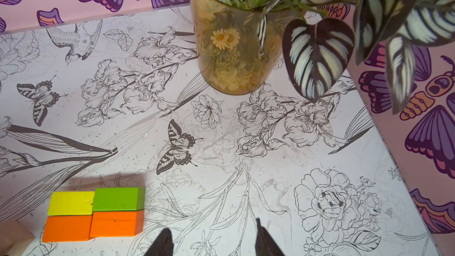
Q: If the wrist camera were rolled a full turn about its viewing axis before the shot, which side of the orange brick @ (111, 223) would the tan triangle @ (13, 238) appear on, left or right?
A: left
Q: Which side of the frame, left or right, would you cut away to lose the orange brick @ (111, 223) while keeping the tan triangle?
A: right
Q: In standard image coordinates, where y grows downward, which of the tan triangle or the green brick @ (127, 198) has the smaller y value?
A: the green brick
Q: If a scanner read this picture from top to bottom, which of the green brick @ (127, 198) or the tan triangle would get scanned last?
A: the tan triangle
